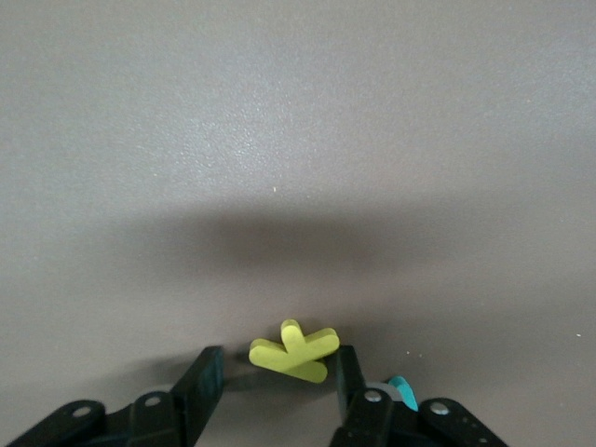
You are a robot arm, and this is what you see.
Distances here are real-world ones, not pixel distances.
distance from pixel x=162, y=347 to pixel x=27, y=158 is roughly 0.090 meters
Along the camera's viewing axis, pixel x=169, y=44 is 0.136 meters out.
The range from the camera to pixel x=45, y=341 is 0.145 meters.
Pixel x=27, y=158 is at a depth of 0.136 meters.
